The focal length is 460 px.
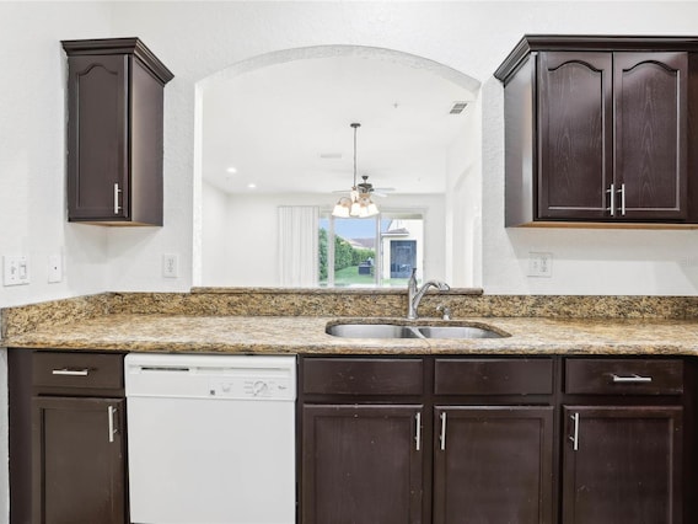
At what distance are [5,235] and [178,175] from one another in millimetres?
845

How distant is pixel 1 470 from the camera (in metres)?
1.66

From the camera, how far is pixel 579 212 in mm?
1984

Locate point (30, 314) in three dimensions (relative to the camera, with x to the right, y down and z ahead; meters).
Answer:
(-1.27, 0.21, 1.76)

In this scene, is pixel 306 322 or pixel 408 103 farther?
pixel 408 103

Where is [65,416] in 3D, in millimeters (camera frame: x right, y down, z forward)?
(-1046, 569, 1641)

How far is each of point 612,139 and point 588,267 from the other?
0.67 m

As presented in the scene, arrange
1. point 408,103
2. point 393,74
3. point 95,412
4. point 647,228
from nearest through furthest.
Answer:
point 95,412 → point 647,228 → point 393,74 → point 408,103

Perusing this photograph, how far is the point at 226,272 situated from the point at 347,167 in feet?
12.0

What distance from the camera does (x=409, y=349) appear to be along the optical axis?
1.63 metres

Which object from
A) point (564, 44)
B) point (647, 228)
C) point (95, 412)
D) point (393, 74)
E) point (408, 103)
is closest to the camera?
point (95, 412)

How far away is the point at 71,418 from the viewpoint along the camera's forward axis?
1.64 m

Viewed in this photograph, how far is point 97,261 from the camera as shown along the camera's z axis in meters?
2.26

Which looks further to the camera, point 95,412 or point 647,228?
point 647,228

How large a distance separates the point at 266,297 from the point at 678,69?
2.11 meters

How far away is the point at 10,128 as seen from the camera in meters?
1.70

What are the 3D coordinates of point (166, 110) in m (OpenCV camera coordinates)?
(-0.94, -0.78, 2.32)

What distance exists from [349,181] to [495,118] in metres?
5.17

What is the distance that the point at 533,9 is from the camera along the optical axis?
7.67 ft

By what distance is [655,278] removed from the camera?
2356mm

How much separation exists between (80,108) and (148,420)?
1371 millimetres

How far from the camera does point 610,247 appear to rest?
236cm

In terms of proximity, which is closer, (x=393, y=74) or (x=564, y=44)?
(x=564, y=44)
